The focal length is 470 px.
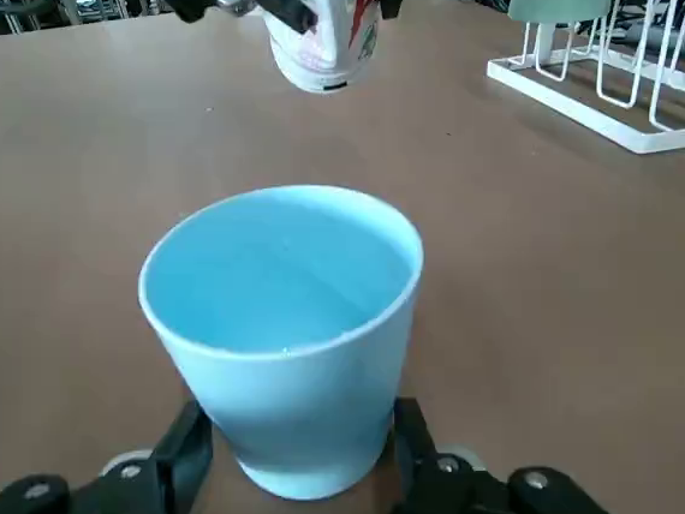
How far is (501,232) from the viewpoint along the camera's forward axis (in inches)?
10.69

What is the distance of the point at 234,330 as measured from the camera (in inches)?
6.59

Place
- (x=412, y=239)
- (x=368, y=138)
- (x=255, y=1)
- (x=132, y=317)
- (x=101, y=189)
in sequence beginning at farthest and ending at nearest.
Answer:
1. (x=368, y=138)
2. (x=101, y=189)
3. (x=132, y=317)
4. (x=255, y=1)
5. (x=412, y=239)

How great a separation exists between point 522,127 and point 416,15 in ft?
1.655

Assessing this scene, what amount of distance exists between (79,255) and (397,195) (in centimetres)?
20.6

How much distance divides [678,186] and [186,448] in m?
0.325

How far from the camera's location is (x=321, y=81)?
23.6cm

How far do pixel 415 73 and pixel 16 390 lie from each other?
1.572ft

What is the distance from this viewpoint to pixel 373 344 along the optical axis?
11.2 centimetres

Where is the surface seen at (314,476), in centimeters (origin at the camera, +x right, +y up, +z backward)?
(-0.9, -6.9, -14.5)

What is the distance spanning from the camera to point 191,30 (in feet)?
2.736

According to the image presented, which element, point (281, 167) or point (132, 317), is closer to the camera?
point (132, 317)

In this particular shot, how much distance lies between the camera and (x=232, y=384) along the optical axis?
0.109 meters

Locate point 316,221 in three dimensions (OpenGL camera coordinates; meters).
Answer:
(-0.009, 0.012, -0.159)

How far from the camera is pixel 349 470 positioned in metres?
0.149

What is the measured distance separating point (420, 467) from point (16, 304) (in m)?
0.243

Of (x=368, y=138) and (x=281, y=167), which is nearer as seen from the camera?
(x=281, y=167)

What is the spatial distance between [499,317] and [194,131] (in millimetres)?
337

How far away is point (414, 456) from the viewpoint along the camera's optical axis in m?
0.112

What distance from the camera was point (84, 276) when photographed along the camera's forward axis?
0.868 feet

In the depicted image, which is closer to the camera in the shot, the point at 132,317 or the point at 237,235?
the point at 237,235

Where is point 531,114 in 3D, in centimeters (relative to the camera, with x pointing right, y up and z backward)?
(16.6, 12.5, -40.9)

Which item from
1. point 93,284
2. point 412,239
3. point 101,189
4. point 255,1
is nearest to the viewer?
point 412,239
